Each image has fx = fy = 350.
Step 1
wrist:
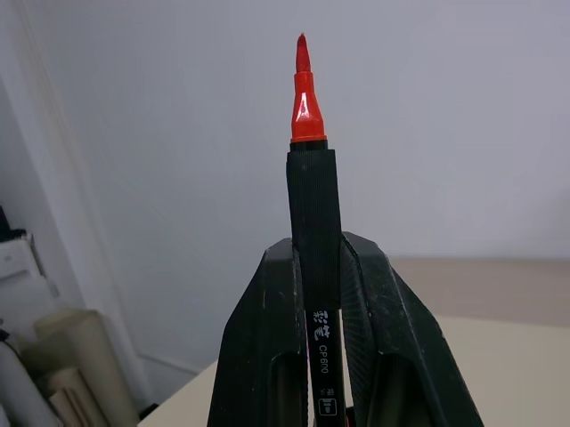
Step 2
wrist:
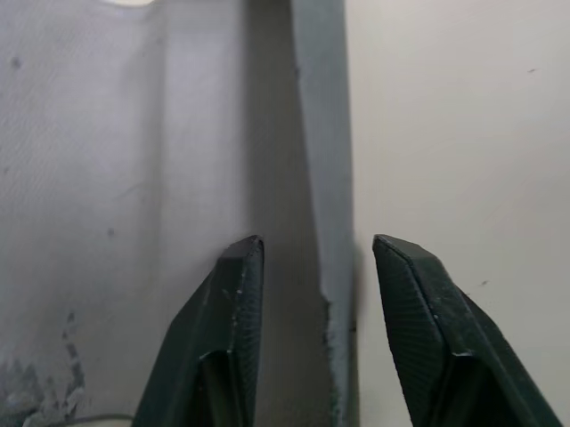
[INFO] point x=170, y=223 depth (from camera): 10.8 cm
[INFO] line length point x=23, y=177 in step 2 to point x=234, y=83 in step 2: 7.2 cm
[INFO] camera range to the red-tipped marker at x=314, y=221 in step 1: 9.2 cm
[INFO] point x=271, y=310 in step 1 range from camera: 6.7 cm
